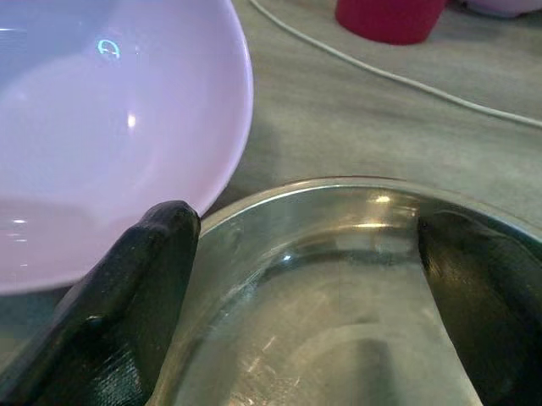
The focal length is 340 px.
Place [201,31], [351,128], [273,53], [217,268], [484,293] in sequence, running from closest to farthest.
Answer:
1. [484,293]
2. [217,268]
3. [201,31]
4. [351,128]
5. [273,53]

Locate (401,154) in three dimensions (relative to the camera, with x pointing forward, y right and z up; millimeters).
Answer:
(184, 71, 23)

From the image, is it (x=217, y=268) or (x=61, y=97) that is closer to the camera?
(x=217, y=268)

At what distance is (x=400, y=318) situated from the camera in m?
0.121

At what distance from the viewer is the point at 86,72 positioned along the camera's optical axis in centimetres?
16.4

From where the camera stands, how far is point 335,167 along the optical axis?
17.2 centimetres

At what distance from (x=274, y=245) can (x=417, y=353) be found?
0.198 ft

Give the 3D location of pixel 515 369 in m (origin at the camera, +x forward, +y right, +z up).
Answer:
(0.062, 0.045, -0.032)

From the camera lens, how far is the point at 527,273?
0.065 meters

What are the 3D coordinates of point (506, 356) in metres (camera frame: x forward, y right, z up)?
(0.065, 0.045, -0.030)

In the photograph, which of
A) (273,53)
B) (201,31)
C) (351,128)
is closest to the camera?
(201,31)

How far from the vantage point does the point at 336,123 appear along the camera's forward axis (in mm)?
197

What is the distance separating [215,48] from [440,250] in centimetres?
10.9

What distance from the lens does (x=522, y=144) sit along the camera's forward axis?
0.203 metres

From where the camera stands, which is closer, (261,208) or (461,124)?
(261,208)

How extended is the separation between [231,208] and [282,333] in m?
0.046

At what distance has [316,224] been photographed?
0.422ft

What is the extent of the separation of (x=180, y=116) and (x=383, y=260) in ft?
0.341

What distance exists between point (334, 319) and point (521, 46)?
1.031 feet

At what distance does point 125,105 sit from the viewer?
0.531ft

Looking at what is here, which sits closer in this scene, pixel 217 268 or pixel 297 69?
pixel 217 268

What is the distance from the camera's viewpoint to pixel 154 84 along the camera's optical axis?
15.7 centimetres

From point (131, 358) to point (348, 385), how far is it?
0.074m
